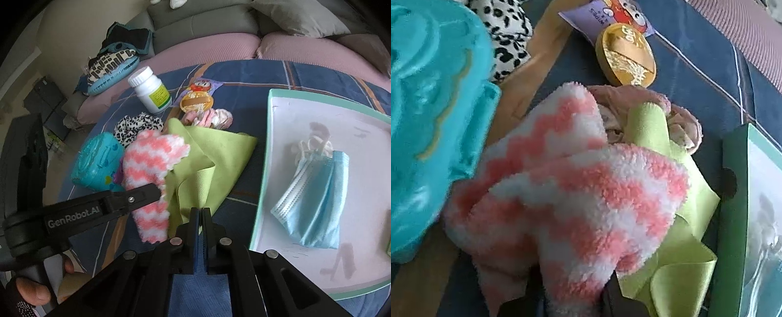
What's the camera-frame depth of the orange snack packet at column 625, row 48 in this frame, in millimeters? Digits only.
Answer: 200
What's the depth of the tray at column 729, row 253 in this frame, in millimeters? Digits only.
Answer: 189
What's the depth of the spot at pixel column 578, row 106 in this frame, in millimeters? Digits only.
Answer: 117
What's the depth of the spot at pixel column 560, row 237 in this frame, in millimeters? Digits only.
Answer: 95
